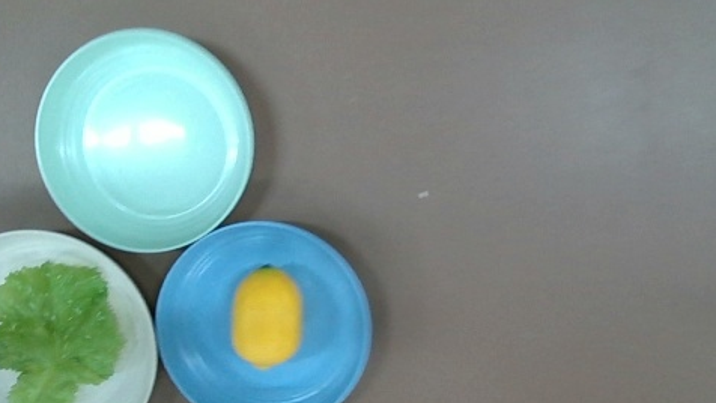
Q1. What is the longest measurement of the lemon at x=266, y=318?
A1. 8.8 centimeters

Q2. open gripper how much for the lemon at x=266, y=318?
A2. 5.8 centimeters

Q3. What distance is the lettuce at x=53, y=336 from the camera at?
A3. 53.4 centimeters

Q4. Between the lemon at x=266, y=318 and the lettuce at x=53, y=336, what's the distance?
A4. 21.6 centimeters

